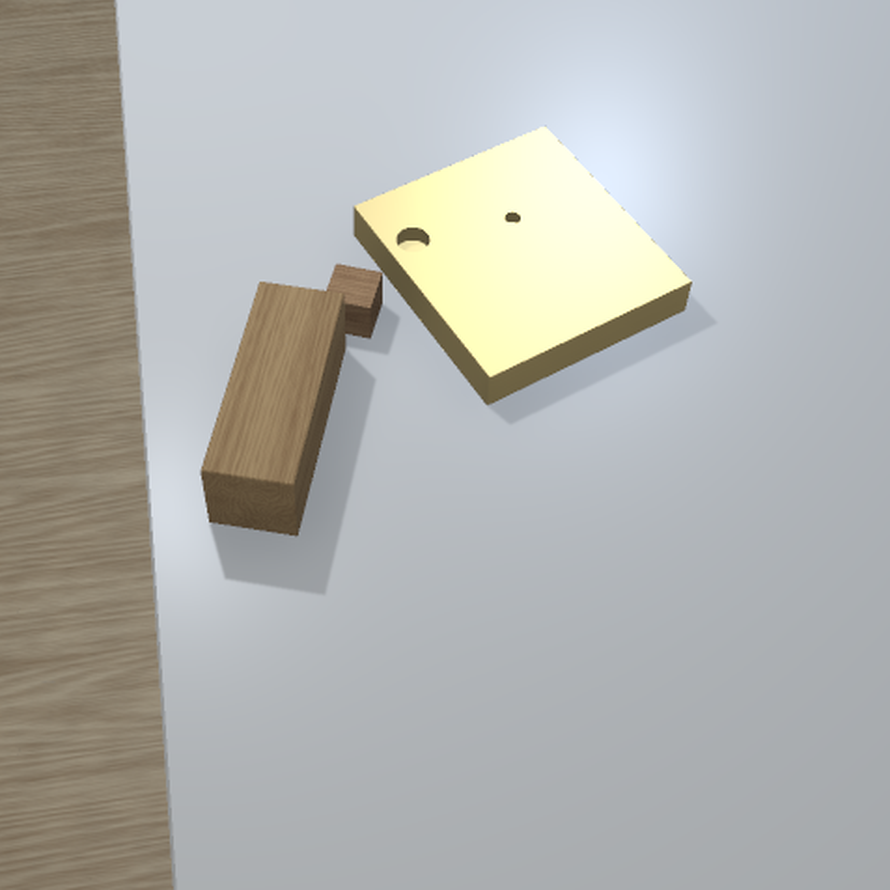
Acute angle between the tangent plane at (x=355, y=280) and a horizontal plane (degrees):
0
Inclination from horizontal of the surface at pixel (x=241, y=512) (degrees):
90
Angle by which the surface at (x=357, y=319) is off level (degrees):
90
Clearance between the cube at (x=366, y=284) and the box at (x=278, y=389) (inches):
0.5
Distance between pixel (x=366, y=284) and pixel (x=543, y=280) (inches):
4.8
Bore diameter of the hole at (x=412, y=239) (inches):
0.9
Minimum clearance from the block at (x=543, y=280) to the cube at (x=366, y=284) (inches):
0.6
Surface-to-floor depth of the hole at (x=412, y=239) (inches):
0.5
